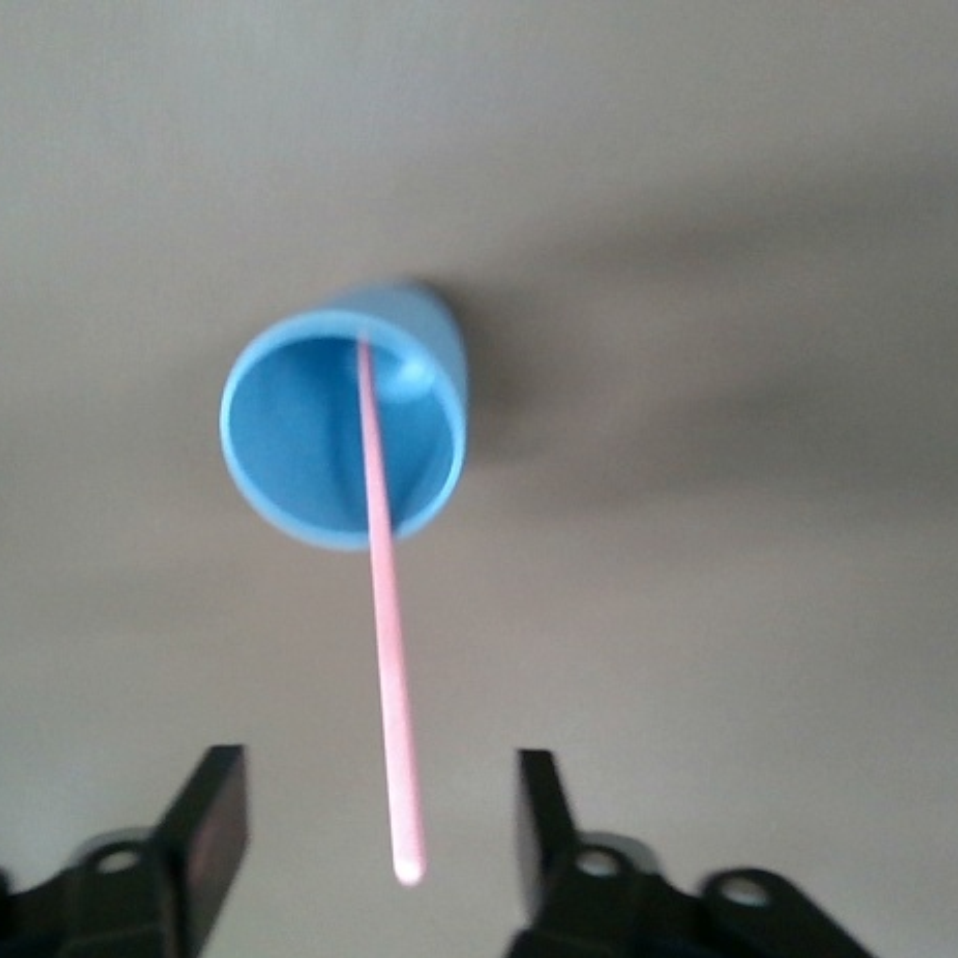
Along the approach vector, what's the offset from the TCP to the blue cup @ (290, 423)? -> Approx. 14.0 cm
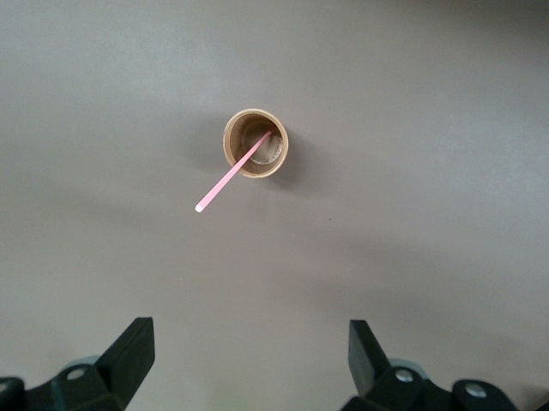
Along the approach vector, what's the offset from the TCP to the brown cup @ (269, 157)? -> Approx. 37.1 cm
